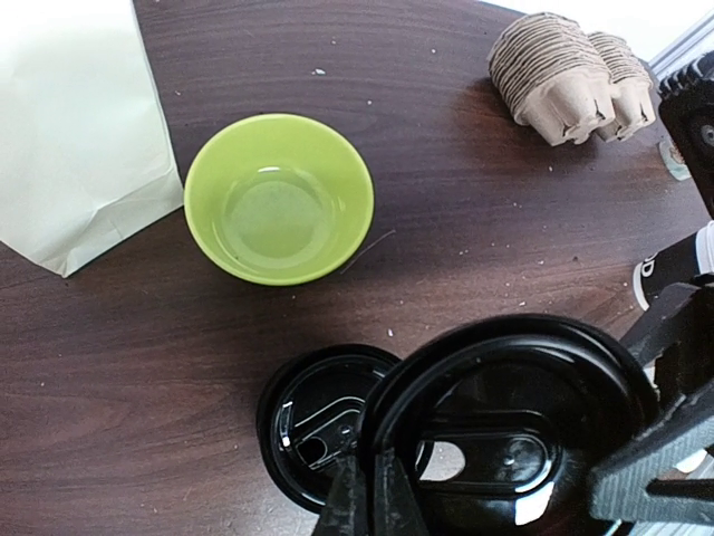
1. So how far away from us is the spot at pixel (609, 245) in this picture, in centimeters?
Roughly 35.4 cm from the viewpoint.
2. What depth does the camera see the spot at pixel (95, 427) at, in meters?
Close to 0.189 m.
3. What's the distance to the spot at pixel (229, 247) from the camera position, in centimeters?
That's 22.9 cm.
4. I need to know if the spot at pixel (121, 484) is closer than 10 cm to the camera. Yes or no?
no
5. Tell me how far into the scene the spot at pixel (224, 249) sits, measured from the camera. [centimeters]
About 22.4 cm.
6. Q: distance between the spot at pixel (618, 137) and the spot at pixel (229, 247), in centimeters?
44.3 cm
